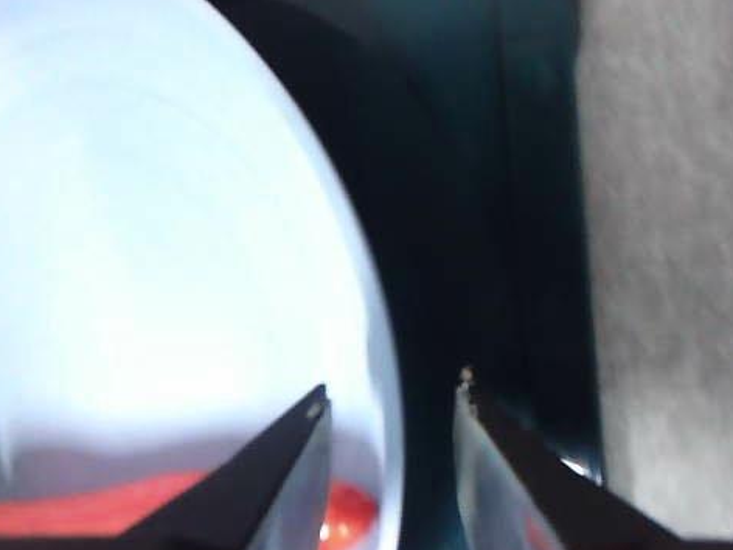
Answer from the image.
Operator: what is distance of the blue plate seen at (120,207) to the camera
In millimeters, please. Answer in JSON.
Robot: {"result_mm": 177}
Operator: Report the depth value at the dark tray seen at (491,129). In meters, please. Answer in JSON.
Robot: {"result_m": 0.132}
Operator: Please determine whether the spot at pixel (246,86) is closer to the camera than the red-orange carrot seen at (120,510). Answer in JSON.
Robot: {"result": true}
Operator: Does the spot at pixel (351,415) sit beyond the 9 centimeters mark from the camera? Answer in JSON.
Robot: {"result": true}
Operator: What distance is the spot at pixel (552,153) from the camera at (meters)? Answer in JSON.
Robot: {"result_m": 0.126}
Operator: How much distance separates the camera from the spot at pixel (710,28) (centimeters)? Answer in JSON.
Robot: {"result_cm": 11.6}
